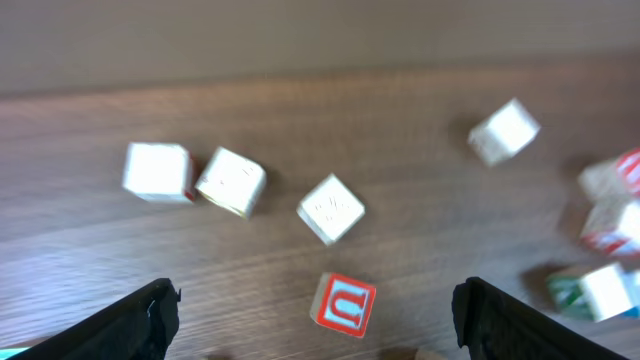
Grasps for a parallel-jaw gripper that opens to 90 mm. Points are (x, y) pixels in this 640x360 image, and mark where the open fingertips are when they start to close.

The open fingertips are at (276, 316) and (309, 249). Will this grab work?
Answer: No

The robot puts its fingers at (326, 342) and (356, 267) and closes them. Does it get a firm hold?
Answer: Yes

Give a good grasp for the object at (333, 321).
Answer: [[299, 289], [375, 314]]

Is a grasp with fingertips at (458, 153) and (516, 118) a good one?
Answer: Yes

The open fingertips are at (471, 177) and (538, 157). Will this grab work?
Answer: No

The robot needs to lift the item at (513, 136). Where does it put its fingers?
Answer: [[465, 107], [527, 160]]

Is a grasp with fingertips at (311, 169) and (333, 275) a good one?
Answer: No

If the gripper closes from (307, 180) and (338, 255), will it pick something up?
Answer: Yes

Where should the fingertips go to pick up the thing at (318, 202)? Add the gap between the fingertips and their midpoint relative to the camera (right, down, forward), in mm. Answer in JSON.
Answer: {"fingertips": [[300, 240], [352, 190]], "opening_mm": 52, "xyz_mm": [5, 23, 228]}

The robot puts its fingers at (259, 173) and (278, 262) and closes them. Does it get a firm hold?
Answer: No

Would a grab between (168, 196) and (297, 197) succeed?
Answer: No

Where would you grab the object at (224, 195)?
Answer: [[214, 219], [253, 158]]

